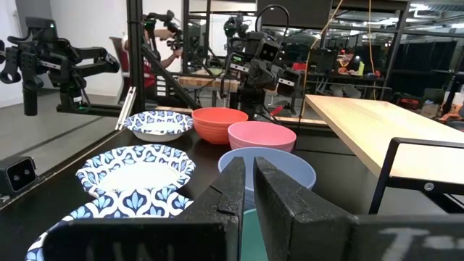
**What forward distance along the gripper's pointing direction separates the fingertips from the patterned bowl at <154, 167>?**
0.309 metres

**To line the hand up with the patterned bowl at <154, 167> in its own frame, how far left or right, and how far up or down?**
0.162 metres to the left, 0.172 metres down

